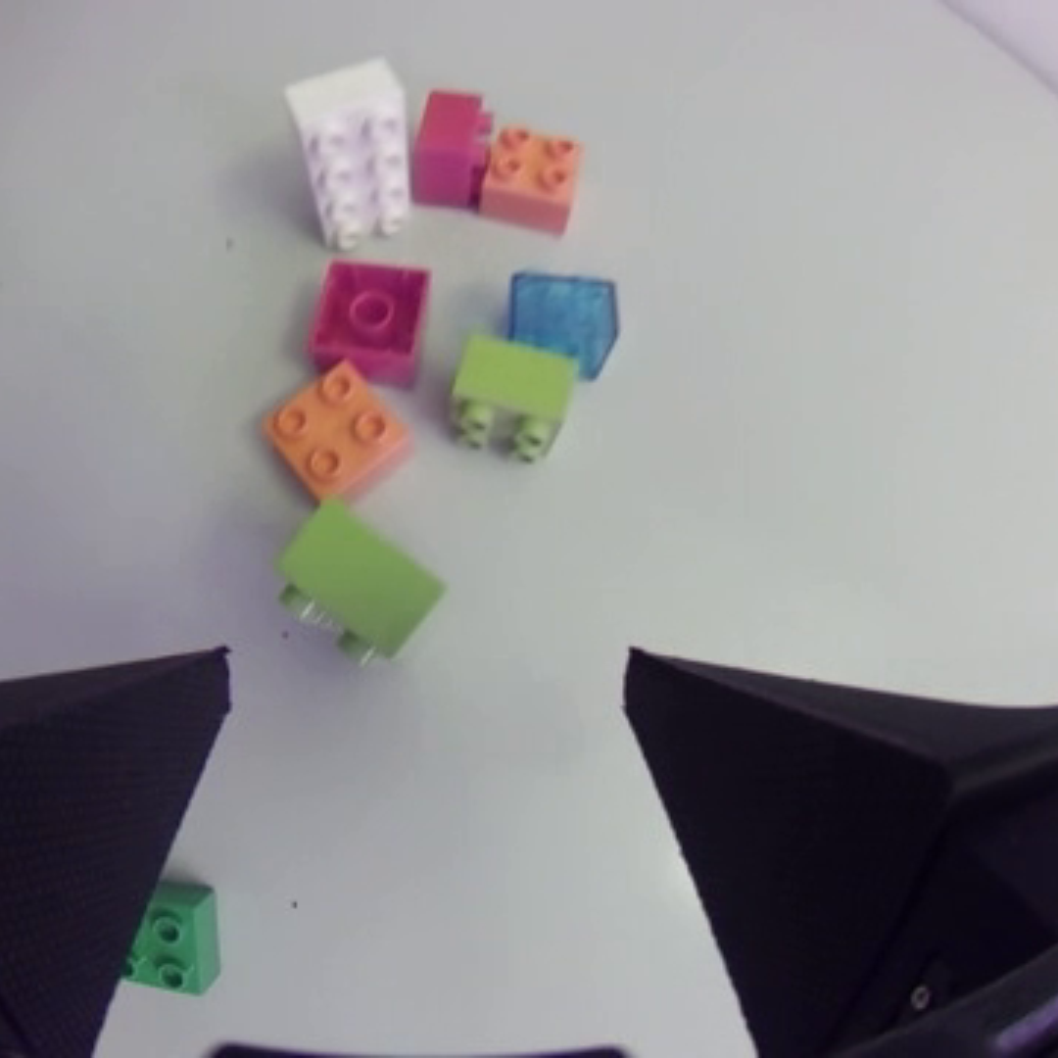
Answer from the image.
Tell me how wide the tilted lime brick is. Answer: Approximately 0.9in.
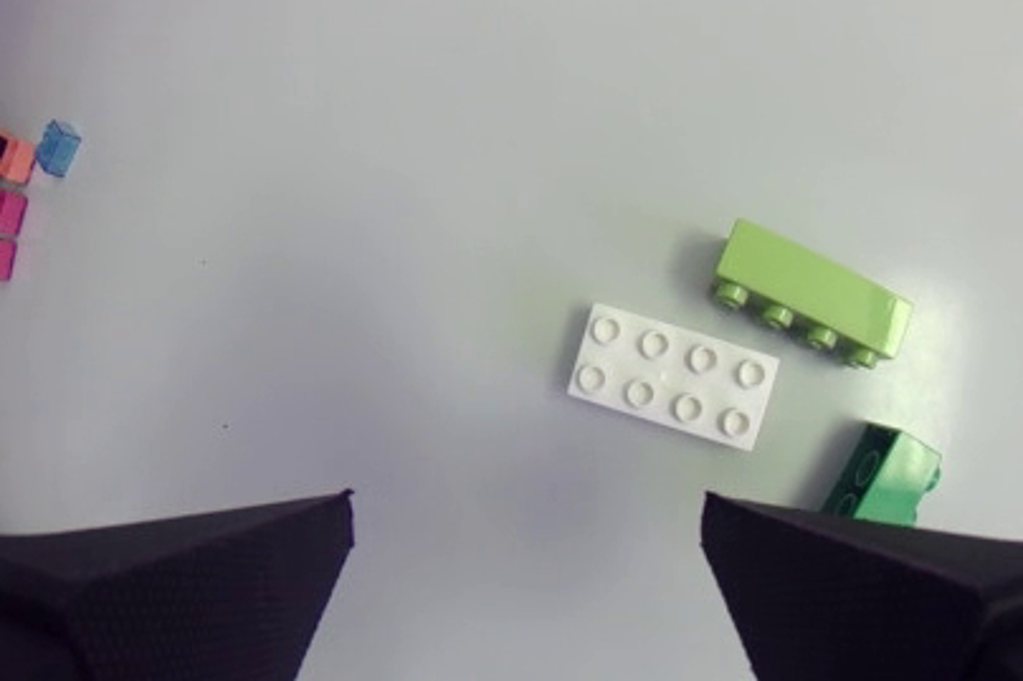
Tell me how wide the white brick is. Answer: Approximately 1.2in.
